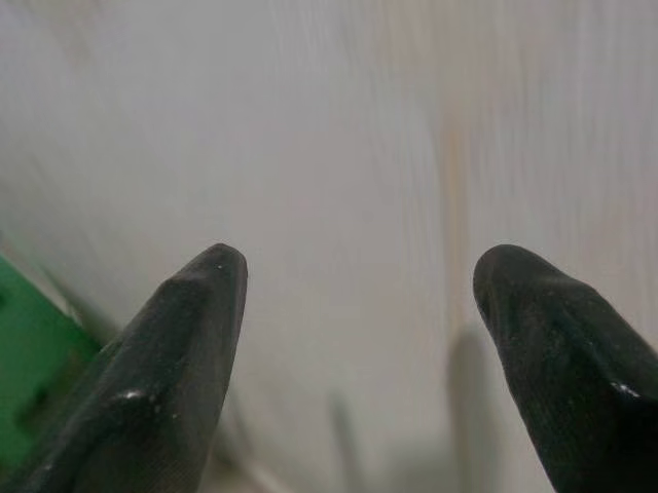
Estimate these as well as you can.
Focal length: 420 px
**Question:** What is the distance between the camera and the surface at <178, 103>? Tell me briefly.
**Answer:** Maybe 18.5 centimetres.

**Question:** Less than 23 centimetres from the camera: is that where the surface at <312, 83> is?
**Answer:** Yep.

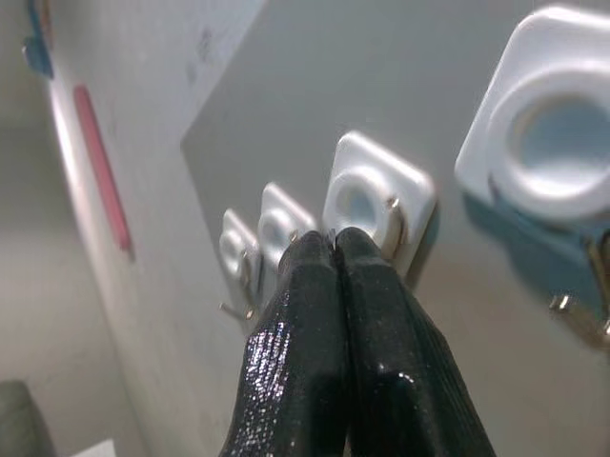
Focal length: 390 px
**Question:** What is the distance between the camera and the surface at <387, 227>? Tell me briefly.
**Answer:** Maybe 11.9 centimetres.

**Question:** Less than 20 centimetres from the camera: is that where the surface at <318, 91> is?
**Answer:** Yep.

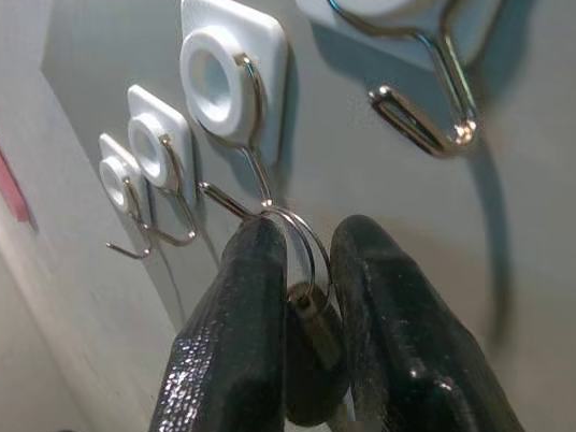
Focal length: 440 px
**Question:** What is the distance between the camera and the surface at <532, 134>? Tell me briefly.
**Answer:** Maybe 7.4 centimetres.

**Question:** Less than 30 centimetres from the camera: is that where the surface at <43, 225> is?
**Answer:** Nope.

